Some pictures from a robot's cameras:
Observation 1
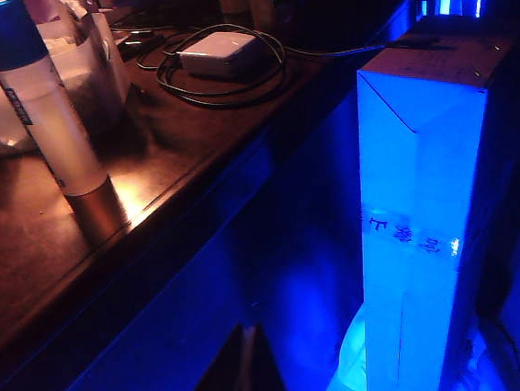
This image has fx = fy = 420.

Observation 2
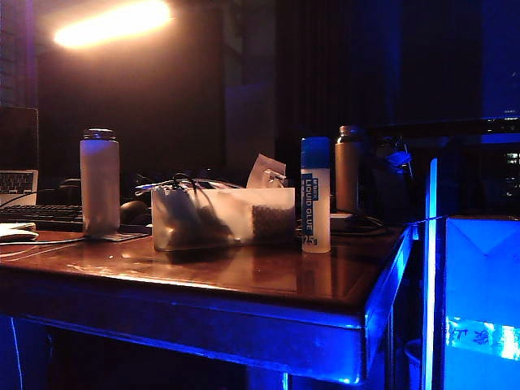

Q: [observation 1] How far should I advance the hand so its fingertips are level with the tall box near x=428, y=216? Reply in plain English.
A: 0.283 m in the pointing direction.
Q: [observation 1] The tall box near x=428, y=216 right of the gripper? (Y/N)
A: Y
